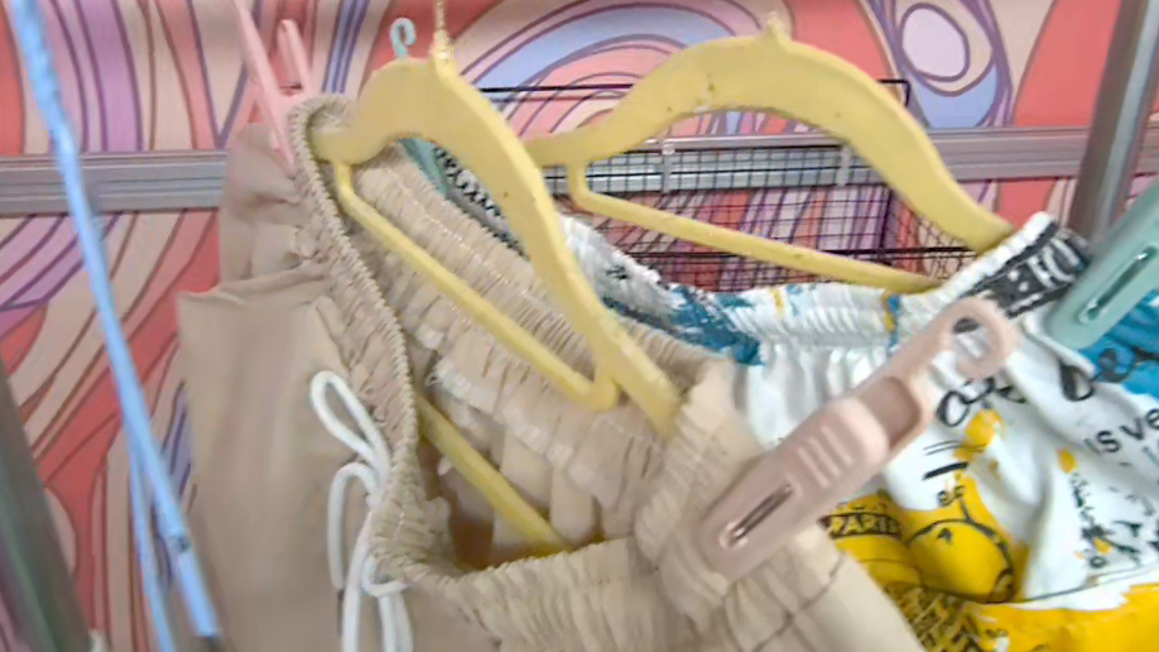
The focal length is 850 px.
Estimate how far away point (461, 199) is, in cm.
30.3
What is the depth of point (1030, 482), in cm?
25.7
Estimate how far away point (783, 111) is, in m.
0.271
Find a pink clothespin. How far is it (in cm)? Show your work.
Position in the image: (788, 490)
Edge pixels: (707, 558), (1003, 314)
Size in the image = sqrt((1003 - 707)**2 + (558 - 314)**2) = 384 px
Real size ~ 7.5 cm
Distance = focal length * real size / size in the image = 850 * 7.5 / 384 = 16.6 cm
